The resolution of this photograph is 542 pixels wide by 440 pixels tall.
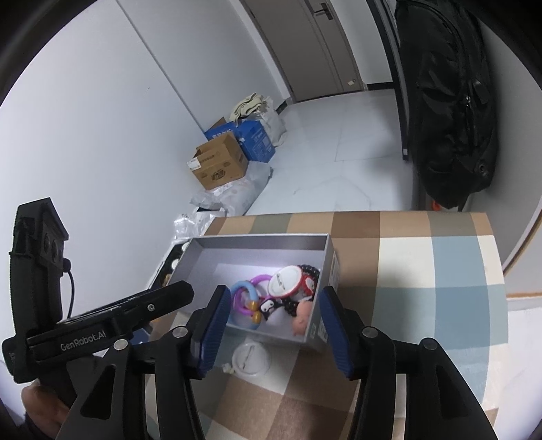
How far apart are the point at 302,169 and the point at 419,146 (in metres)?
0.86

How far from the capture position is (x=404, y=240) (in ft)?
0.67

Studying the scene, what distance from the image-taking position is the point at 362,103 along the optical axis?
1.57 m

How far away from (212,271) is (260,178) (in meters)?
0.92

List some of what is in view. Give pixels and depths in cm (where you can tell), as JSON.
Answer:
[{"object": "grey open box", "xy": [322, 265], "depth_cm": 16.2}, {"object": "round white badge", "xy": [284, 281], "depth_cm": 21.1}, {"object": "black bag", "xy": [449, 100]}, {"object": "checked cloth", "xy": [425, 307], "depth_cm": 14.7}]

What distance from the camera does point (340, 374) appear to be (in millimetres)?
143

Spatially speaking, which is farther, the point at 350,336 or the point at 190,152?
the point at 190,152

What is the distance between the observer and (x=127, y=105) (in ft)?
2.57

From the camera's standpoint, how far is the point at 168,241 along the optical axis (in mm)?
1053

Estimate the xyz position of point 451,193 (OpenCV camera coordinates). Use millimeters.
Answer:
(350, -59, 301)

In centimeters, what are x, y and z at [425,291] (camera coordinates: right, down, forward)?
(14.8, 6.6, 15.6)

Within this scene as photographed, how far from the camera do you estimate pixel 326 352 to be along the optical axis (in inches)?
6.44

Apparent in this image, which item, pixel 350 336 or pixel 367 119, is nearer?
pixel 350 336

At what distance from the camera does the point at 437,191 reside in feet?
1.12

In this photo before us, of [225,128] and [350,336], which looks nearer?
[350,336]

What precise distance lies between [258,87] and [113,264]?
1.91m

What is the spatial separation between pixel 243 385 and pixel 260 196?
1044 millimetres

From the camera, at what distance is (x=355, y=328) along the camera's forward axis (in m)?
0.07
